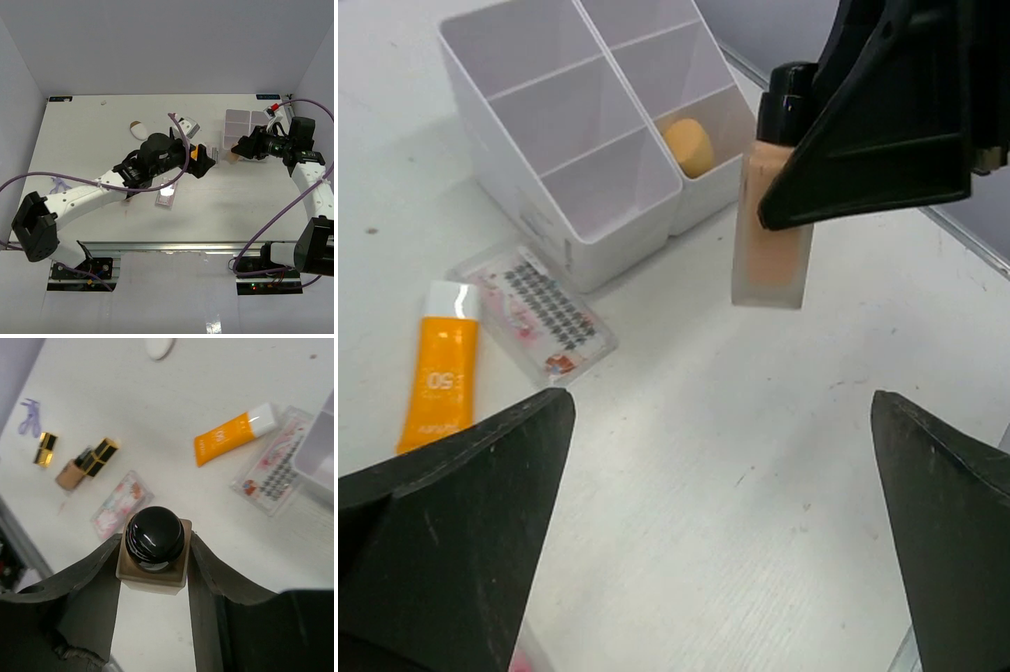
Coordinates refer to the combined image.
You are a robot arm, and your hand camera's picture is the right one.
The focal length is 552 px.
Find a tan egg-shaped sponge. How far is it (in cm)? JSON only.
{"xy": [690, 144], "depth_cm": 40.8}
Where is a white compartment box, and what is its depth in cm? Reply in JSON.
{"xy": [603, 238], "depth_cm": 37.1}
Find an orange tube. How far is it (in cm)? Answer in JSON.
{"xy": [441, 378], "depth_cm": 35.2}
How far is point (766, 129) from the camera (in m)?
0.226
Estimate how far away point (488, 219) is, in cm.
43.2
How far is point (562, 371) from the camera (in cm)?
39.4
